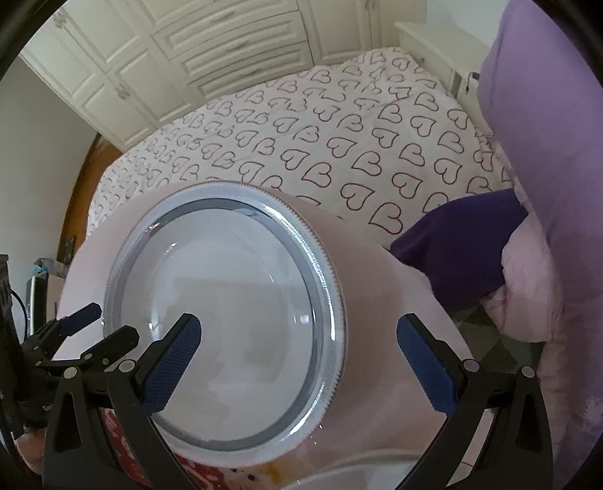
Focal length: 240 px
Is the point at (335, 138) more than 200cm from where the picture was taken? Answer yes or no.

no

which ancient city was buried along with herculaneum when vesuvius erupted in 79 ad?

pompeii was buried in that eruption.

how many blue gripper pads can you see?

two pads

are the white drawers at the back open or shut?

they're shut

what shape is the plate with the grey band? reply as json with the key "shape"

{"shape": "round"}

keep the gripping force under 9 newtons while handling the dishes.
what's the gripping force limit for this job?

the gripping force has to stay under 9 newtons.

